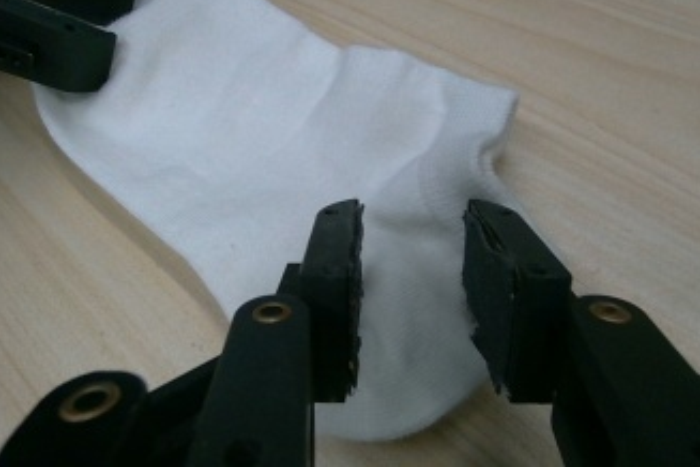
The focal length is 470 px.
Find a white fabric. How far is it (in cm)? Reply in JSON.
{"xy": [247, 125], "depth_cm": 12.7}
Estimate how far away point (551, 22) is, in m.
0.151
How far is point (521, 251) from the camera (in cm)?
7.4
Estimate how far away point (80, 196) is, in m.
0.146
